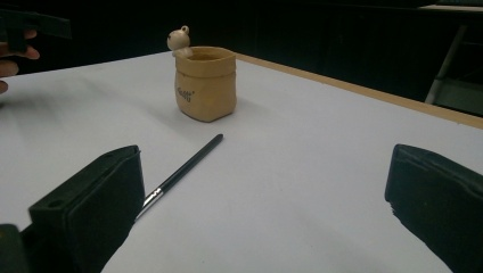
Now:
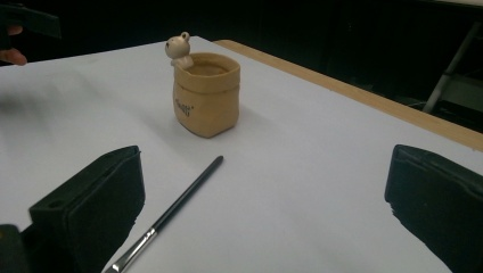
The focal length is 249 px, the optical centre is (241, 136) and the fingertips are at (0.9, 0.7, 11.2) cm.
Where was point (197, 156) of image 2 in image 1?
[199, 136]
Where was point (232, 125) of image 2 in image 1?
[231, 111]
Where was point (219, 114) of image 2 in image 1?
[218, 97]
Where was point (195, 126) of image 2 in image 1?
[196, 111]
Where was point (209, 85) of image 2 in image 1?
[207, 70]
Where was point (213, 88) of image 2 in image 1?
[211, 72]
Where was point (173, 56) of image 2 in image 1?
[174, 47]
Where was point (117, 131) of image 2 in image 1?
[124, 120]
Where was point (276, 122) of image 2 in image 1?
[273, 109]
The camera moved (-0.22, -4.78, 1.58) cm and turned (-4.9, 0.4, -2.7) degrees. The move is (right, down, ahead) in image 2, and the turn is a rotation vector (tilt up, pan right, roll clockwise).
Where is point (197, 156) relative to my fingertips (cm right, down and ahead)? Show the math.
Same point in image 1: (199, 136)
Lens distortion: small
With the camera's turn undone = (199, 136) rotated by (4.9, -0.4, 2.7) degrees = (198, 113)
Disparity in y = 113 - 156 = -43 px
Pixels from centre = 113 - 136 = -23 px
Depth = (focal length * move down - pixels from centre * move ahead) / disparity = (249 * (-4.78) - (-23) * 1.58) / (-43) = (-1190.22 - (-36.34)) / (-43) = -1153.88 / (-43) = 26.8 cm
Right of the camera = (x - centre x) * depth / focal length = (197 - 241) * 26.8 / 249 = -4.7 cm
Down from the camera = (y - centre y) * depth / focal length = (156 - 136) * 26.8 / 249 = 2.2 cm
Offset = (right, down, depth) - fingertips = (-4.7, 2.2, 26.8) - (0.9, 0.7, 11.2) = (-5.6, 1.5, 15.6) cm
If I closed now, would that point be between the fingertips? no
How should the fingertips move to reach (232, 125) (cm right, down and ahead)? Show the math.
Same point in image 1: (231, 111)
Lens distortion: small
With the camera's turn undone = (231, 111) rotated by (4.9, -0.4, 2.7) degrees = (231, 89)
Disparity in y = 89 - 125 = -36 px
Pixels from centre = 89 - 136 = -47 px
Depth = (focal length * move down - pixels from centre * move ahead) / disparity = (249 * (-4.78) - (-47) * 1.58) / (-36) = (-1190.22 - (-74.26)) / (-36) = -1115.96 / (-36) = 31.0 cm
Right of the camera = (x - centre x) * depth / focal length = (232 - 241) * 31.0 / 249 = -1.1 cm
Down from the camera = (y - centre y) * depth / focal length = (125 - 136) * 31.0 / 249 = -1.4 cm
Offset = (right, down, depth) - fingertips = (-1.1, -1.4, 31.0) - (0.9, 0.7, 11.2) = (-2.0, -2.1, 19.8) cm
If I closed now, would that point be between the fingertips? no
